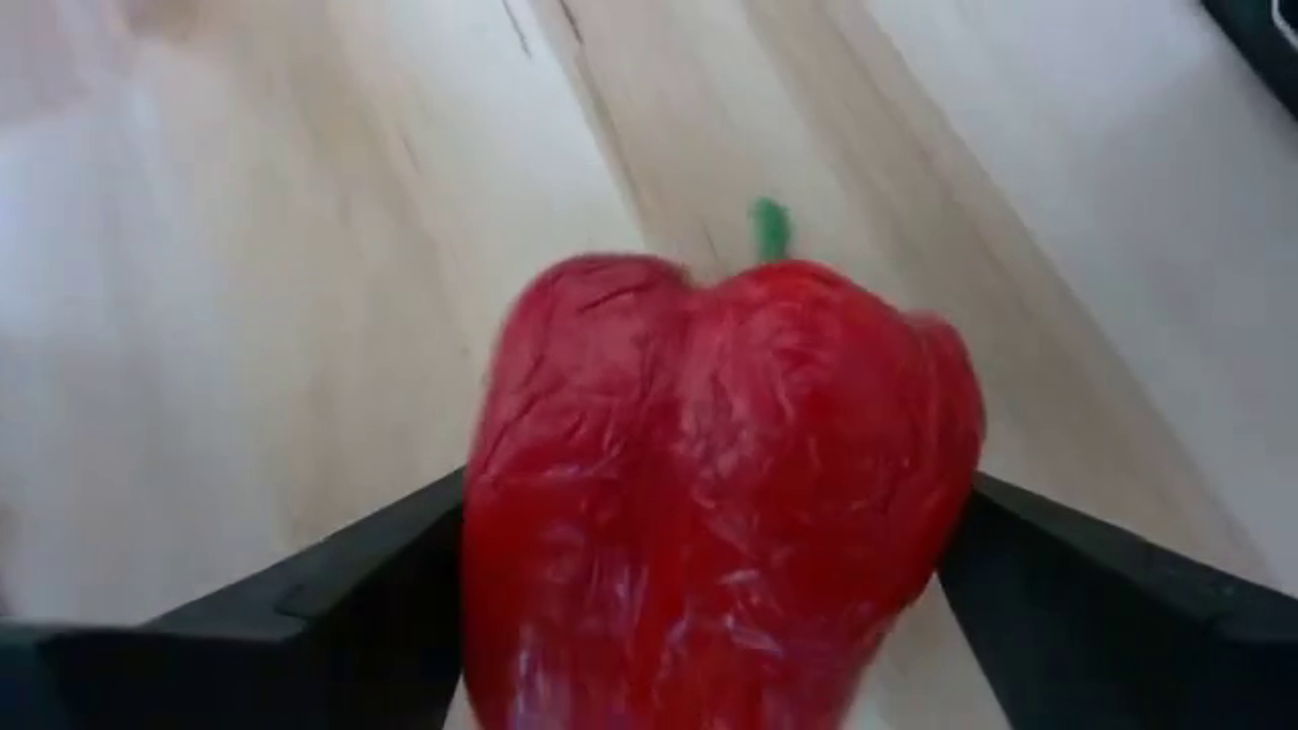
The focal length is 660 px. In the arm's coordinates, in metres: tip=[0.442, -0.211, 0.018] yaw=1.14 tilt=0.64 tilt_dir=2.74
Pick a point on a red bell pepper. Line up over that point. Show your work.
Red bell pepper: at (708, 487)
Going straight down, the gripper lands at: (715, 486)
Offset right in the image: about -0.003 m
Offset up in the image: about -0.005 m
Image right, in the arm's axes = (cos(yaw), sin(yaw)) = (cos(1.14), sin(1.14)) = (0.418, 0.909)
Image up, in the arm's axes = (-sin(yaw), cos(yaw)) = (-0.909, 0.418)
Move = offset right * image right + offset up * image up = -0.003 * (0.418, 0.909) + (-0.005) * (-0.909, 0.418) = (0.003, -0.005) m
New position = tip + move = (0.442, -0.211) + (0.003, -0.005) = (0.445, -0.216) m
Length of the move = sqrt(0.003^2 + (-0.005)^2) = 0.006 m
Lined up already (within 0.02 m)? 0.006 < 0.02, so yes
